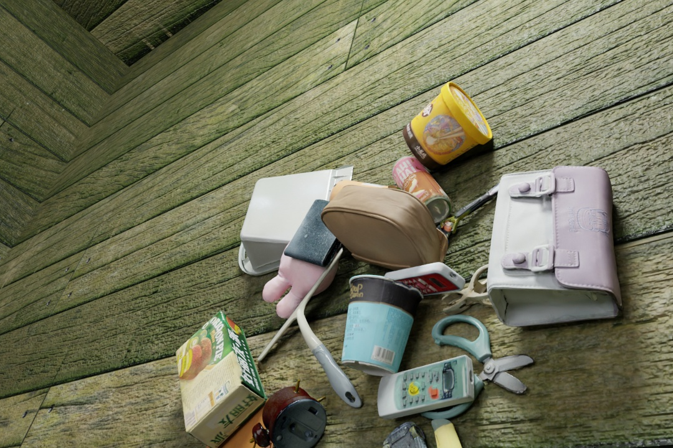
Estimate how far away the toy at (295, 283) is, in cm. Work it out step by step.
Endpoints: (310, 263), (279, 316)
True size ≈ 11.0 cm
Size in pixels = √((310 − 279)² + (316 − 263)²) = 61 px
Focal length ≈ 570 px
Depth = focal length × true size / size in pixels = 570 × 11.0 / 61 = 102.8 cm
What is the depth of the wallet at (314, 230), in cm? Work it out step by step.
Endpoints: (328, 201), (293, 258)
True size ≈ 11.6 cm
Size in pixels = √((328 − 293)² + (258 − 201)²) = 67 px
Depth = focal length × true size / size in pixels = 570 × 11.6 / 67 = 98.7 cm
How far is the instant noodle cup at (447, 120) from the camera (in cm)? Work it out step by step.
Endpoints: (476, 105), (420, 162)
True size ≈ 13.6 cm
Size in pixels = √((476 − 420)² + (162 − 105)²) = 80 px
Depth = focal length × true size / size in pixels = 570 × 13.6 / 80 = 96.9 cm
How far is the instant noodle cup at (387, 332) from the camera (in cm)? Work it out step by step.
Endpoints: (389, 278), (358, 369)
True size ≈ 13.6 cm
Size in pixels = √((389 − 358)² + (369 − 278)²) = 96 px
Depth = focal length × true size / size in pixels = 570 × 13.6 / 96 = 80.8 cm
